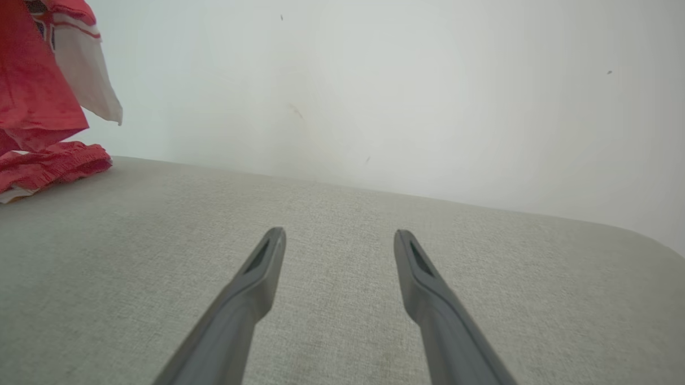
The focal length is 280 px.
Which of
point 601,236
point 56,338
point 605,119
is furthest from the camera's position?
point 605,119

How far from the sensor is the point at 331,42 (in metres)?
0.531

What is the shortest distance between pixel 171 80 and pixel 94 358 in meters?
0.639

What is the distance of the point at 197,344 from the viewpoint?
0.190 feet

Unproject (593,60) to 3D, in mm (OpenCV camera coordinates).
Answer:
(402, -213, 443)

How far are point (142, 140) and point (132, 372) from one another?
736 millimetres

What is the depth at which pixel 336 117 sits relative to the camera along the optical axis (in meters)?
0.578

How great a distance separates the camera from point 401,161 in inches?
22.77

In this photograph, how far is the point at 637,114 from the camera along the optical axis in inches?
17.73

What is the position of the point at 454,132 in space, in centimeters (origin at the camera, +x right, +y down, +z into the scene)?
(21.3, -11.3, 53.4)

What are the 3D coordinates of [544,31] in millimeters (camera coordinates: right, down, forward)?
(320, -256, 448)

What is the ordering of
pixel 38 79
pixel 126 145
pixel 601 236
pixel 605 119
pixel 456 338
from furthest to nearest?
pixel 126 145 > pixel 605 119 > pixel 601 236 > pixel 38 79 > pixel 456 338

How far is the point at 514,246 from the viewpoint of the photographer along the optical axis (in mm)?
291

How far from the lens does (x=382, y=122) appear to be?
0.560m

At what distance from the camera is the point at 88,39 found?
28.6 cm

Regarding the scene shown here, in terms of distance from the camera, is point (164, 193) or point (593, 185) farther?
point (593, 185)

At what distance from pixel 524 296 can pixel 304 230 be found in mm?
211

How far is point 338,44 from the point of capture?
20.84 inches

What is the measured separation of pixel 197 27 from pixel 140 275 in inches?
21.74

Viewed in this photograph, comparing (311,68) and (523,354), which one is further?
(311,68)

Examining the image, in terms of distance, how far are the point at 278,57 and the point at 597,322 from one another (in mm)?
608

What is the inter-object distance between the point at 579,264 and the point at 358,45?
1.549 ft

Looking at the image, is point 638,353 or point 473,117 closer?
point 638,353
